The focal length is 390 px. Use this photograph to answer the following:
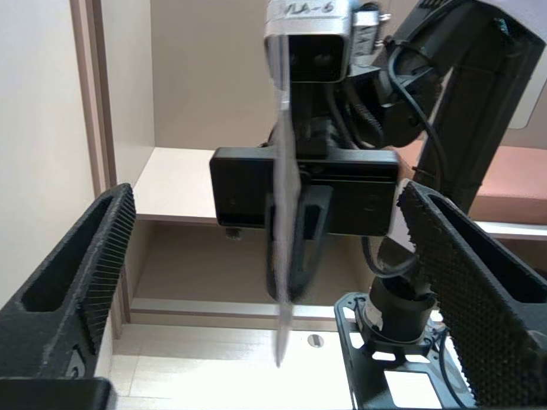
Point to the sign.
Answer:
[284,226]

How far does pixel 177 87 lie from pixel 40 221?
82.2cm

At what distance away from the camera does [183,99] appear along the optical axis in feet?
4.13

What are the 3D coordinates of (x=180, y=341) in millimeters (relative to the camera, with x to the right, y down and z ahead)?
(-290, 422, 1170)

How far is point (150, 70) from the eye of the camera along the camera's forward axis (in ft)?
3.87

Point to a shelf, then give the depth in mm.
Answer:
[176,185], 1126 mm

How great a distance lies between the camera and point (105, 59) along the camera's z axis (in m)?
0.77

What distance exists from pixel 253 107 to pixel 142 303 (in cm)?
73.3

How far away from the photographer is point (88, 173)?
2.610ft

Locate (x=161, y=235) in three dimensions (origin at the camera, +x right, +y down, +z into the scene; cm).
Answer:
(-43.0, 11.7, 144.4)

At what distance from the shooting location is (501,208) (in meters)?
1.16

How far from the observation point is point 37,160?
527 millimetres

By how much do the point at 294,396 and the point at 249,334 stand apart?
237mm

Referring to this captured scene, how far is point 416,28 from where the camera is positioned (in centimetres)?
38.1

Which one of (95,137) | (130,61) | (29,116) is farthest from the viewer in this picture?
(130,61)

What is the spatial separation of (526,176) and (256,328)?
96.3 cm

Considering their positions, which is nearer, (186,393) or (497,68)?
(497,68)

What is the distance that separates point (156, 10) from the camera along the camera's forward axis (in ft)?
3.68
